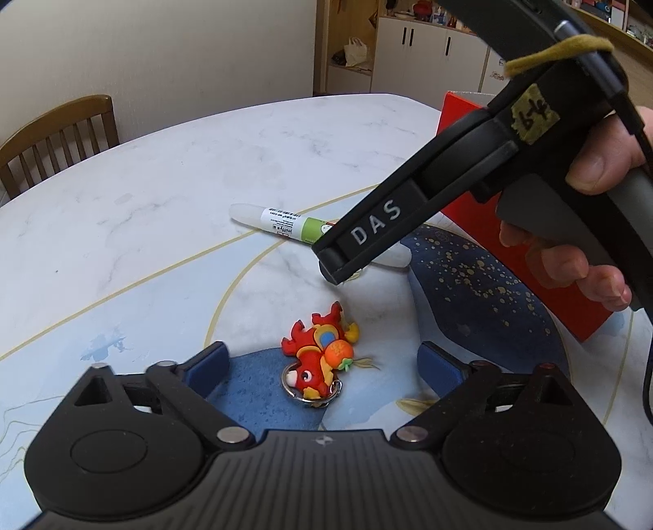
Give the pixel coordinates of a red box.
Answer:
(550, 294)

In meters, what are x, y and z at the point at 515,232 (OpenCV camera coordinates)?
(0.097, -0.020, 0.133)

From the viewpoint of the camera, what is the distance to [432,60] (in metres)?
1.696

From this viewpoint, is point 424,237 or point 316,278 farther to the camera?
point 424,237

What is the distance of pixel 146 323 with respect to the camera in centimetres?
17.0

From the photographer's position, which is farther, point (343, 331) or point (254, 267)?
point (254, 267)

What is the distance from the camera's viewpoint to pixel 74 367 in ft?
0.459

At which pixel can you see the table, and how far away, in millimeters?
(171,171), 294 millimeters

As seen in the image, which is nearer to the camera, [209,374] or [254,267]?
[209,374]

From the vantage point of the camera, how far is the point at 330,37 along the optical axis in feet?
7.628

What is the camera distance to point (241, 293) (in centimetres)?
19.2

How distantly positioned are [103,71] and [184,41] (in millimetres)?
293

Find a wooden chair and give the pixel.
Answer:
(61, 135)

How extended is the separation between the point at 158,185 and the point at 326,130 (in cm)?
22.7

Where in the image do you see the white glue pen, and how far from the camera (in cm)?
(282, 222), 21.8 cm

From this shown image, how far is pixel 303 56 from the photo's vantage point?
1.043 m

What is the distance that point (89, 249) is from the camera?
0.209 m

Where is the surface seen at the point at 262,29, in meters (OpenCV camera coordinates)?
(-0.232, -0.909, 0.861)

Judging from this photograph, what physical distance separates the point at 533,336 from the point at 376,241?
0.526 feet

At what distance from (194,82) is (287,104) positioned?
0.693 metres

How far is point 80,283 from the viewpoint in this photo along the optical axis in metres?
0.185
